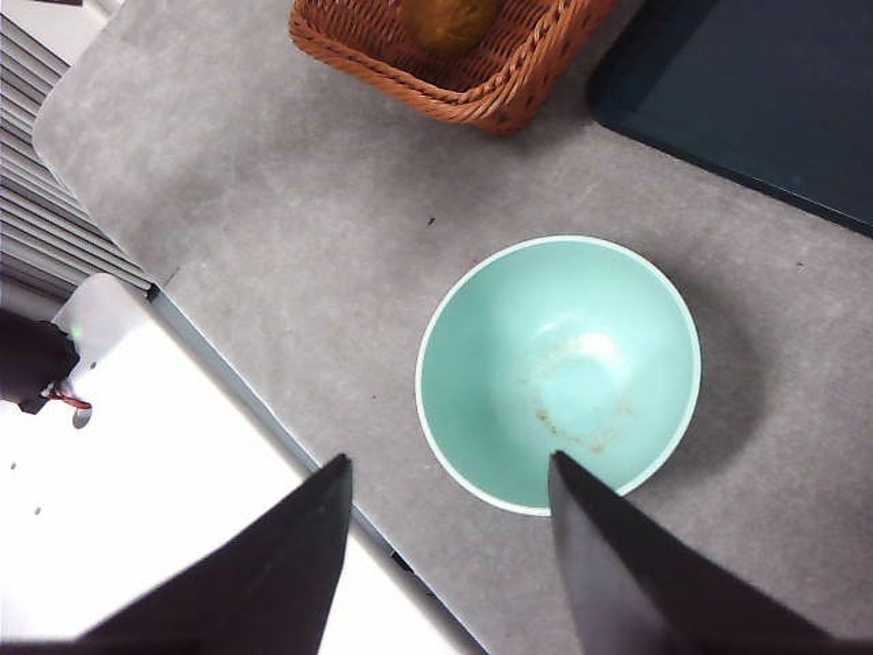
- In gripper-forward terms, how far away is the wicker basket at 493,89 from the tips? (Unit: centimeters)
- 22.4 centimeters
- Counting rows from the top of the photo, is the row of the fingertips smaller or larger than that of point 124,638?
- Smaller
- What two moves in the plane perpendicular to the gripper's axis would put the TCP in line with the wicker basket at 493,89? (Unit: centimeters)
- Right 2.2 centimeters, then up 7.1 centimeters
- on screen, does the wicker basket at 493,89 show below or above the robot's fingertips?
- Above
